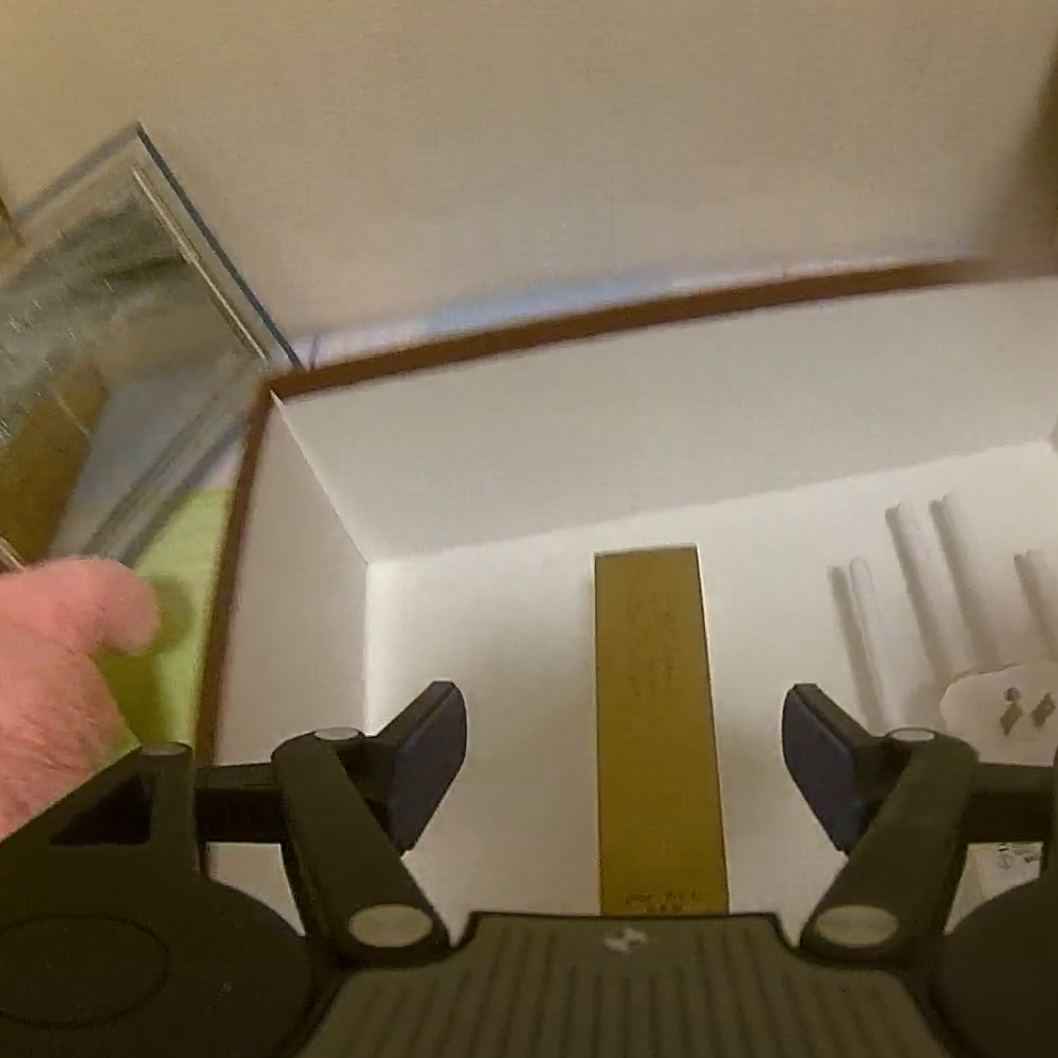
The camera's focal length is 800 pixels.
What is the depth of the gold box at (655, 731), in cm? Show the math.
Real size ≈ 3.5 cm
Edge pixels: (596, 734), (715, 729)
Size in pixels = √((715 - 596)² + (734 - 729)²) = 119 px
Distance from the camera = focal length × real size / size in pixels = 800 × 3.5 / 119 = 23.5 cm
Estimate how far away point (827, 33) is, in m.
0.36
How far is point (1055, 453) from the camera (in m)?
0.35
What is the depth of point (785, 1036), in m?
0.05
